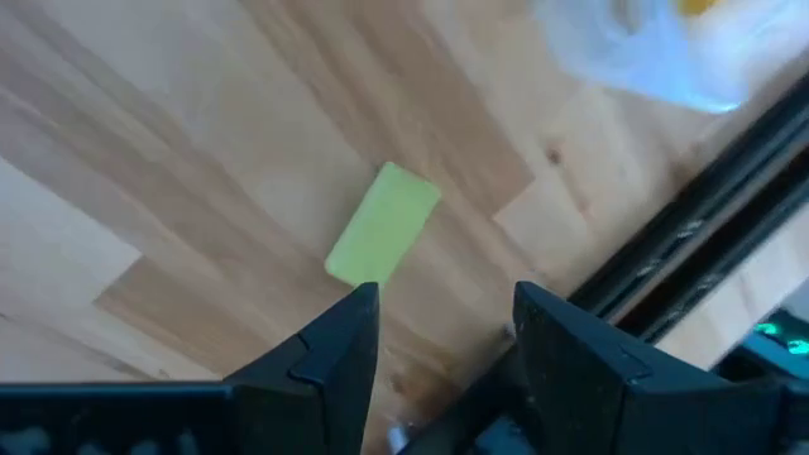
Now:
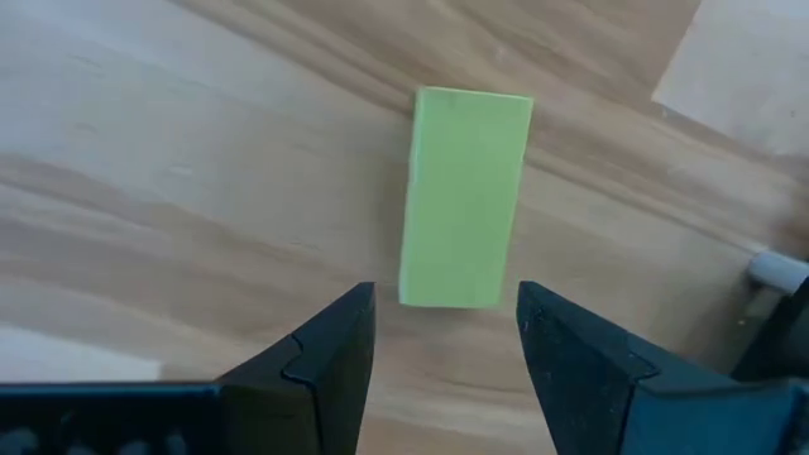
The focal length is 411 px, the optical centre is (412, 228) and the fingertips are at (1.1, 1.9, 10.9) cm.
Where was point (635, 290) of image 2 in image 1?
[447, 317]
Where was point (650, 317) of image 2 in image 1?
[448, 336]
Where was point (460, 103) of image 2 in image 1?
[408, 181]
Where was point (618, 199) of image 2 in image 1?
[459, 263]
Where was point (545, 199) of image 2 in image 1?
[425, 248]
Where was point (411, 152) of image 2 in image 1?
[368, 191]
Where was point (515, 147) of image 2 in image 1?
[425, 215]
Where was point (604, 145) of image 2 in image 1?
[464, 233]
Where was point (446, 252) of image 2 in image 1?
[366, 252]
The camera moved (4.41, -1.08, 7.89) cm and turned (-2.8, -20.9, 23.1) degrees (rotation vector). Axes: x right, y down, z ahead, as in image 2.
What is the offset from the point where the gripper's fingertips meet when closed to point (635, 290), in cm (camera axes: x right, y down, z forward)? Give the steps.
In image 1: (447, 317)
Lens distortion: small
With the camera's turn undone = (447, 317) rotated by (2.8, 20.9, -23.1) degrees = (639, 250)
Disparity in y = 250 - 290 = -40 px
Pixels from centre = 250 - 228 = 22 px
Depth = (focal length * move down - pixels from centre * move ahead) / disparity = (411 * (-1.08) - 22 * 7.89) / (-40) = (-443.88 - 173.58) / (-40) = -617.46 / (-40) = 15.4 cm
Right of the camera = (x - centre x) * depth / focal length = (635 - 412) * 15.4 / 411 = 8.4 cm
Down from the camera = (y - centre y) * depth / focal length = (290 - 228) * 15.4 / 411 = 2.3 cm
Offset = (right, down, depth) - fingertips = (8.4, 2.3, 15.4) - (1.1, 1.9, 10.9) = (7.3, 0.4, 4.5) cm
Is that point where the fingertips would close? no
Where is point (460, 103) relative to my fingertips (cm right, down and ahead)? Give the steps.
In image 1: (408, 181)
Lens distortion: small
With the camera's turn undone = (408, 181) rotated by (2.8, 20.9, -23.1) degrees = (536, 132)
Disparity in x = 536 - 460 = 76 px
Pixels from centre = 536 - 412 = 124 px
Depth = (focal length * move right - pixels from centre * move ahead) / disparity = (411 * 4.41 - 124 * 7.89) / 76 = (1812.51 - 978.36) / 76 = 834.15 / 76 = 11.0 cm
Right of the camera = (x - centre x) * depth / focal length = (460 - 412) * 11.0 / 411 = 1.3 cm
Down from the camera = (y - centre y) * depth / focal length = (103 - 228) * 11.0 / 411 = -3.3 cm
Offset = (right, down, depth) - fingertips = (1.3, -3.3, 11.0) - (1.1, 1.9, 10.9) = (0.2, -5.2, 0.1) cm
Is that point where the fingertips would close? no
